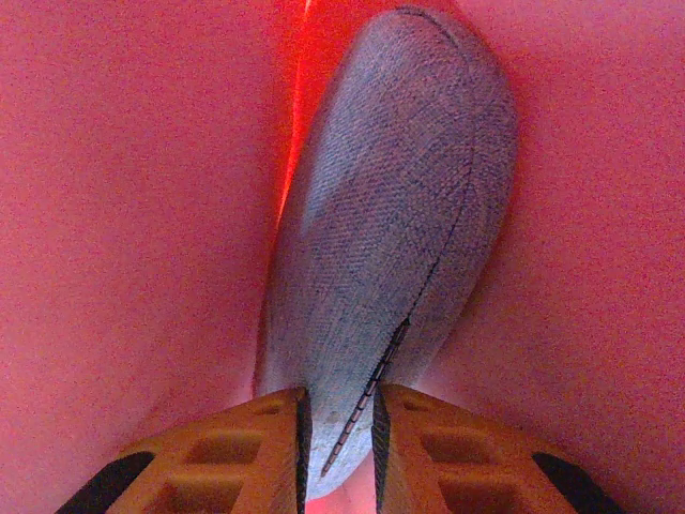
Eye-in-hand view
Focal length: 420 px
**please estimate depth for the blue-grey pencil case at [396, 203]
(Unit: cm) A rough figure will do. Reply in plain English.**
7 cm, roughly.

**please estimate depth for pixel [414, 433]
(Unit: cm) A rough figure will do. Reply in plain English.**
7 cm, roughly.

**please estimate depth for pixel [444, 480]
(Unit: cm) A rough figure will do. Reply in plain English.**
6 cm, roughly.

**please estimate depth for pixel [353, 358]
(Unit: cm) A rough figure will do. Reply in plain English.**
8 cm, roughly.

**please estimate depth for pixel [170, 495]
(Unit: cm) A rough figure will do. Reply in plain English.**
6 cm, roughly.

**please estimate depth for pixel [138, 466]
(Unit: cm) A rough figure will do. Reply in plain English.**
6 cm, roughly.

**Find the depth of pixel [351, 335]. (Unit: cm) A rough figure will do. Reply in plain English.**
Looks like 8 cm.

